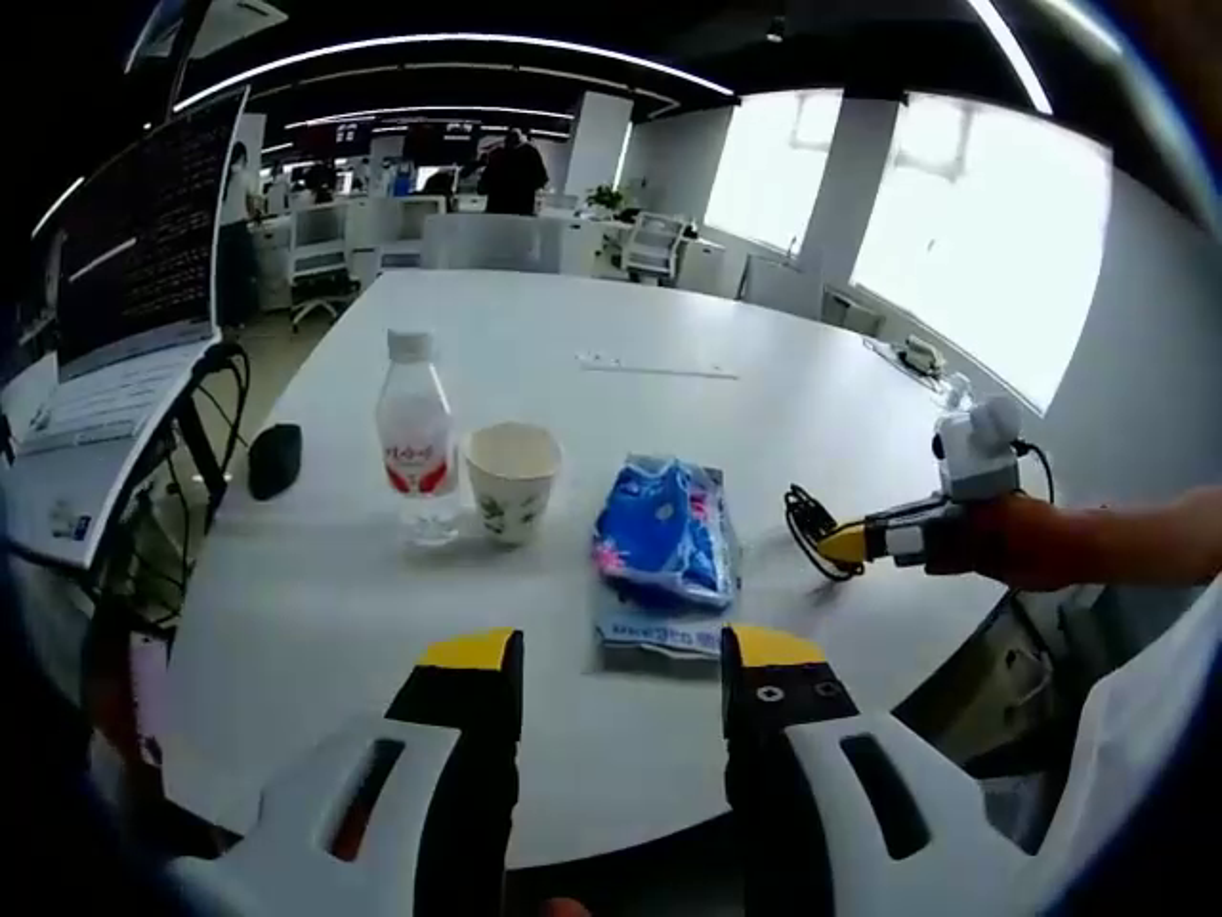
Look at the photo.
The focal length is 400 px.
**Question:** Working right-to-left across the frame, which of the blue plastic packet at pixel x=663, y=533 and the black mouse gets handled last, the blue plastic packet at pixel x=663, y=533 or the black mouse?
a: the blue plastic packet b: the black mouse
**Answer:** b

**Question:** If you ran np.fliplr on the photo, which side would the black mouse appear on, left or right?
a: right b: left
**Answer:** a

